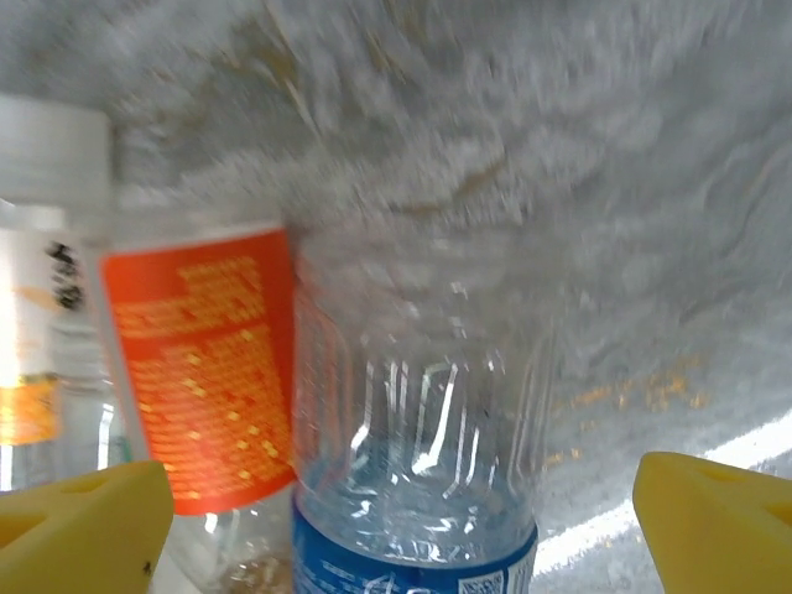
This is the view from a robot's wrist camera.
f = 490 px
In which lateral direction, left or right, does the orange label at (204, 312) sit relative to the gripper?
Left

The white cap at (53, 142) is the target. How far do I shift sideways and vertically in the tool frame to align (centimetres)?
Left by 12.3 cm, up by 4.9 cm

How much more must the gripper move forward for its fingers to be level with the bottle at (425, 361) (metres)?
0.067 m

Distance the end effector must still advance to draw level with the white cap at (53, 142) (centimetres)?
10.9 cm

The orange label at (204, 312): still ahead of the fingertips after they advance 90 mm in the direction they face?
No

